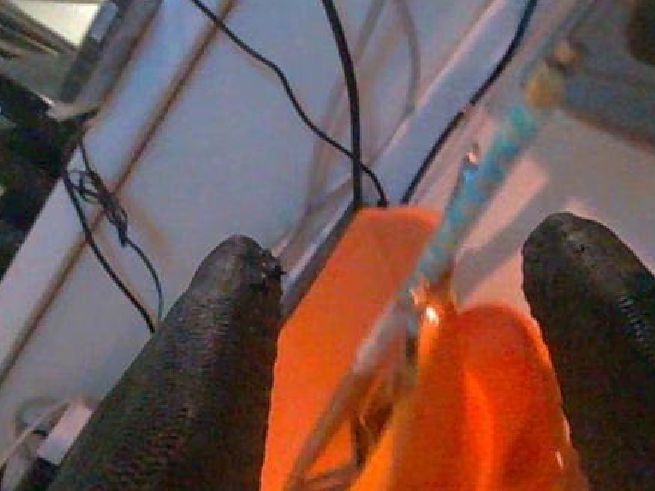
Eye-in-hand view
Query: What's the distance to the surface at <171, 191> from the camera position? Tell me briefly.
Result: The depth of the surface at <171, 191> is 19.3 inches.
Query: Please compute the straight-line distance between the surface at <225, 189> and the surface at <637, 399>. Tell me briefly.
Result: A string stretched from the surface at <225, 189> to the surface at <637, 399> would measure 17.2 inches.
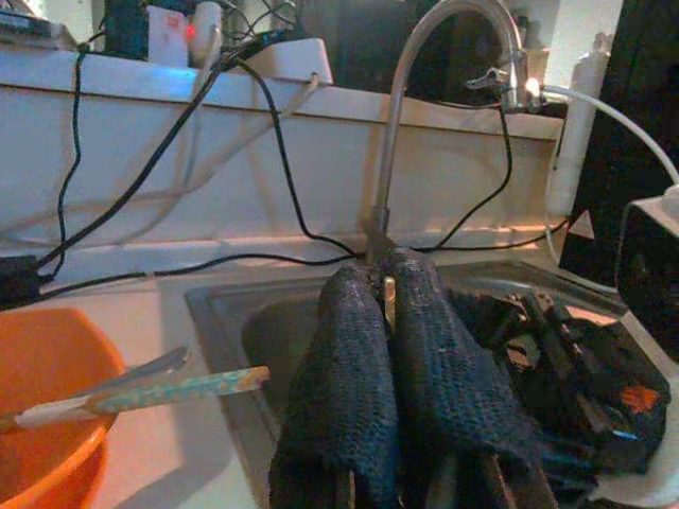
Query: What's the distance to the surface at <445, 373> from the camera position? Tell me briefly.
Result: The depth of the surface at <445, 373> is 2.4 inches.
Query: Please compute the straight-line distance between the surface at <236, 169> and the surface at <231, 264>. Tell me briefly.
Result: A string stretched from the surface at <236, 169> to the surface at <231, 264> would measure 4.8 inches.
